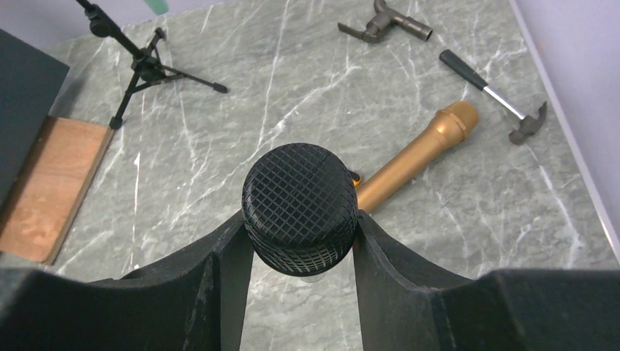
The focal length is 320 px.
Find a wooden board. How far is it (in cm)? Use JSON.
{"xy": [50, 186], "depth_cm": 48.8}
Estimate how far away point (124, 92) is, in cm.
54.1
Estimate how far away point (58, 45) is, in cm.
60.5
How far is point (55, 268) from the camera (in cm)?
45.7
